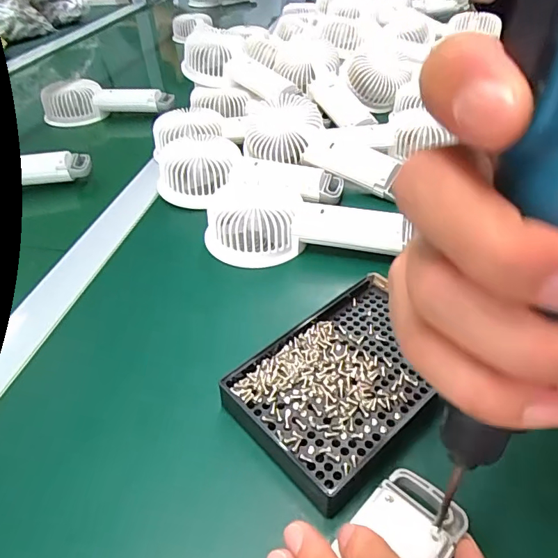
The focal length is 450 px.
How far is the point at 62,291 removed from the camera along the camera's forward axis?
376mm

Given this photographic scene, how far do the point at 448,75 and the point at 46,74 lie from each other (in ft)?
3.811

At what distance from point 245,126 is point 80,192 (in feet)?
0.641

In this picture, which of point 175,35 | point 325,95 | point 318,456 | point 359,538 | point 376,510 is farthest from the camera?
point 175,35

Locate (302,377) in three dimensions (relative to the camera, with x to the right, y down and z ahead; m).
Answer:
(0.014, 0.058, 0.265)

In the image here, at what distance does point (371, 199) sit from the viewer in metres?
0.440

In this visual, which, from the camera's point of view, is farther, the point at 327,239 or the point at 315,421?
the point at 327,239

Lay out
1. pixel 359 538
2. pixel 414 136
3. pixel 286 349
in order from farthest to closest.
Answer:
pixel 414 136 > pixel 286 349 > pixel 359 538

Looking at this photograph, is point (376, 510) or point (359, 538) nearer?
point (359, 538)

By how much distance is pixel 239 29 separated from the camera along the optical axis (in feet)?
2.501

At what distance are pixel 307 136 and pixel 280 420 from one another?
29.6cm

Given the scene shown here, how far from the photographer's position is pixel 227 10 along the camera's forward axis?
3.892 feet

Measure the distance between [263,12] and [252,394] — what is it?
4.073ft

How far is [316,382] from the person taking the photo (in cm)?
26.3

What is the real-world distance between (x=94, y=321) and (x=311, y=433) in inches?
6.97

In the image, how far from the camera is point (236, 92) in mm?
551

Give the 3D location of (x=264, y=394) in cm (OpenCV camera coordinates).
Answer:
(-0.9, 6.7, 25.9)

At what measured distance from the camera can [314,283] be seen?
14.13 inches

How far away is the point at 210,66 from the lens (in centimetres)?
55.2

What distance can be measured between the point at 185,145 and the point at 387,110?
287 millimetres

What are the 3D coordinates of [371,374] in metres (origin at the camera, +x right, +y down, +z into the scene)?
(0.055, 0.057, 0.265)

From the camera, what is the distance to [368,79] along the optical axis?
561 mm

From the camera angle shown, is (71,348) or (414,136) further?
(414,136)
